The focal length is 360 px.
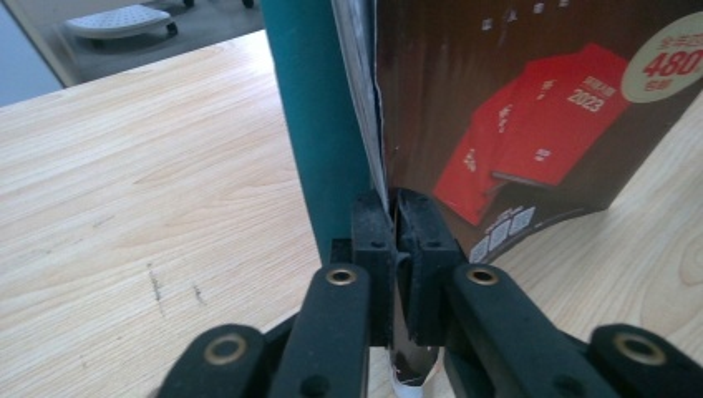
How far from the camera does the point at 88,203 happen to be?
0.26m

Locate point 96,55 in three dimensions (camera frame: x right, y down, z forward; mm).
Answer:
(-1102, -622, 1542)

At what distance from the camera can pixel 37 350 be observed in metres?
0.20

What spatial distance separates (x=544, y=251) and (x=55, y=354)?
0.29 metres

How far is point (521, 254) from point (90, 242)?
0.931 ft

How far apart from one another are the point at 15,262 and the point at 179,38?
5.607 feet

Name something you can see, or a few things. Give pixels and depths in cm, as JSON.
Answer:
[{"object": "magazine", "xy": [531, 106], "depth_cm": 15.5}]

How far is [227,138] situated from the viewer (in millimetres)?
309

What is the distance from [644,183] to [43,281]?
16.50 inches

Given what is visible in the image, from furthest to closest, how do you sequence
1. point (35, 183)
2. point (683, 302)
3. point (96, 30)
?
point (96, 30)
point (35, 183)
point (683, 302)

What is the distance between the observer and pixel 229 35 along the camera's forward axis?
165.9 centimetres

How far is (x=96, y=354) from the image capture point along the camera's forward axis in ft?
0.64

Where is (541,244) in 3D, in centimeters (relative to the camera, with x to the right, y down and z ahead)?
(12.3, 2.9, 23.3)

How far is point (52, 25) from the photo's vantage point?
3.677 feet

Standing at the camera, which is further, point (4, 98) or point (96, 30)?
point (96, 30)

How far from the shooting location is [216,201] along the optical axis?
0.862ft

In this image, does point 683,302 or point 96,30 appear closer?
point 683,302

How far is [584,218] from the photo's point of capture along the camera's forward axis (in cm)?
24.9
